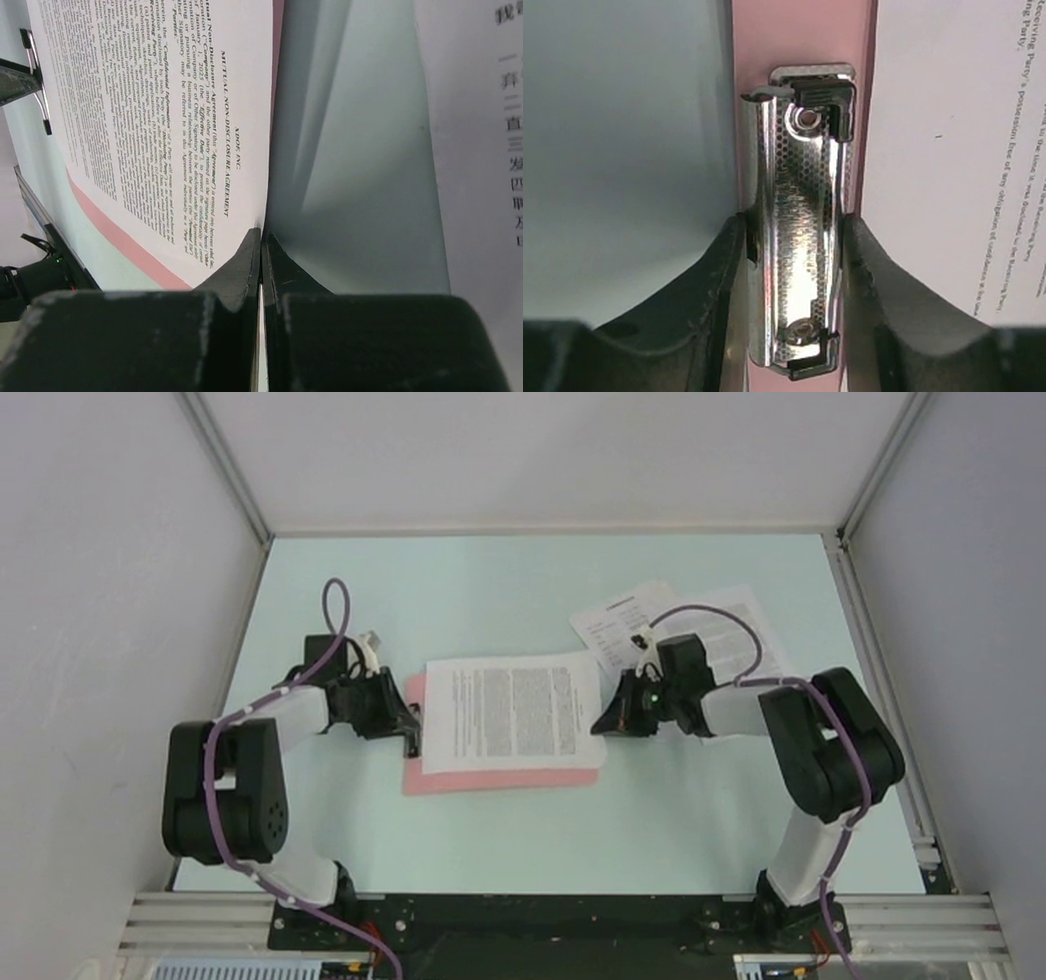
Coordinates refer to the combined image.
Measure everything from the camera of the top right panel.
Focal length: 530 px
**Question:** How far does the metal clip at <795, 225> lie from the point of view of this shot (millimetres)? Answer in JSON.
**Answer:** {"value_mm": 139}

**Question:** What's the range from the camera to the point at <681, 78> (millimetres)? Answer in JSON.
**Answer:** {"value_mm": 126}

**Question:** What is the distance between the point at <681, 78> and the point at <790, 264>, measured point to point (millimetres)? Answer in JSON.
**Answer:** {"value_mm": 56}

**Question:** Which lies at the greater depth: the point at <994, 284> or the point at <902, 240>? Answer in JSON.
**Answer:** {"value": "point at <994, 284>"}

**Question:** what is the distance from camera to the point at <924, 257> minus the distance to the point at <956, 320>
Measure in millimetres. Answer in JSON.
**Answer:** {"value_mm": 105}

